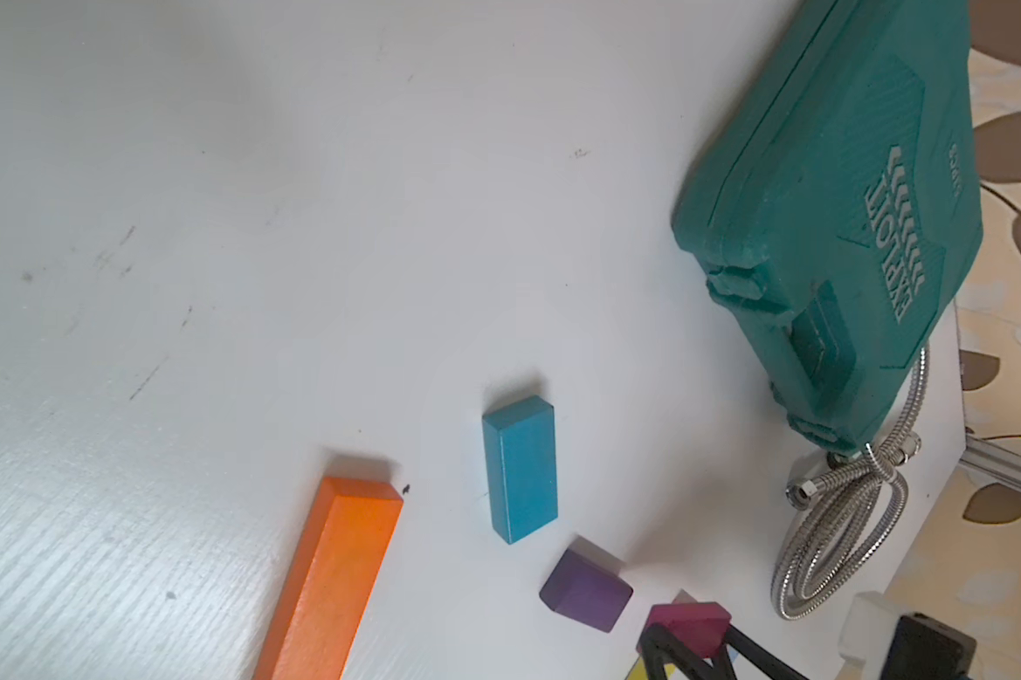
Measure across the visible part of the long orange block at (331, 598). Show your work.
Physical size ≈ 3.1 cm
Edges: (286, 582), (364, 610)
Apparent size = sqrt((364 - 286)^2 + (610 - 582)^2) = 83 px
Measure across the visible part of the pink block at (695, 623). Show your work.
Physical size ≈ 4.8 cm
Edges: (656, 605), (724, 637)
Apparent size = sqrt((724 - 656)^2 + (637 - 605)^2) = 75 px
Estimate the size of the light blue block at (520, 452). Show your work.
Physical size ≈ 6.1 cm
Edges: (517, 402), (525, 535)
Apparent size = sqrt((525 - 517)^2 + (535 - 402)^2) = 133 px
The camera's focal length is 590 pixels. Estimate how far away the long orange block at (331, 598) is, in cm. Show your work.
Distance = focal length * physical size / apparent size = 590 * 3.1 / 83 = 22.0 cm
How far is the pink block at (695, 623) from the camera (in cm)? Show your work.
Distance = focal length * physical size / apparent size = 590 * 4.8 / 75 = 37.8 cm
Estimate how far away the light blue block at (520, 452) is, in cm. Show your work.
Distance = focal length * physical size / apparent size = 590 * 6.1 / 133 = 27.1 cm
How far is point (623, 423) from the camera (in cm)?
31.6
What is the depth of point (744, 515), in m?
0.444
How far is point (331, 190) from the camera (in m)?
0.185
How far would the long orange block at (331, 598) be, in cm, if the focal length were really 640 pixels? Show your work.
Distance = focal length * physical size / apparent size = 640 * 3.1 / 83 = 23.9 cm
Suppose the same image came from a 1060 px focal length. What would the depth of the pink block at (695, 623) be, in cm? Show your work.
Distance = focal length * physical size / apparent size = 1060 * 4.8 / 75 = 67.8 cm
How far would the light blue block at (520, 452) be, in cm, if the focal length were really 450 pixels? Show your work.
Distance = focal length * physical size / apparent size = 450 * 6.1 / 133 = 20.6 cm
